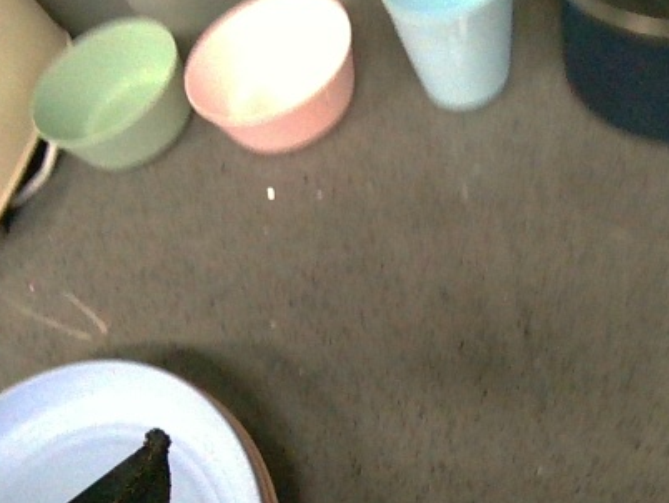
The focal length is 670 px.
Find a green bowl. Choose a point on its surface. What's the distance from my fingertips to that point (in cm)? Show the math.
Where the fingertips would meet: at (433, 463), depth ≈ 10.0 cm
Green bowl: at (112, 107), depth ≈ 50.4 cm
Ahead = object depth − fingertip depth = 50.4 − 10.0 = 40.4 cm
Right of the fingertips ≈ -21.4 cm
Down from the fingertips ≈ -18.1 cm
Straight-line distance = √(ahead² + right² + down²) = √(40.4² + (-21.4)² + (-18.1)²) = 49.2 cm
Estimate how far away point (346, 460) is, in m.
0.332
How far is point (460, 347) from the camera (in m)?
0.344
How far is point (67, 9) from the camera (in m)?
0.545
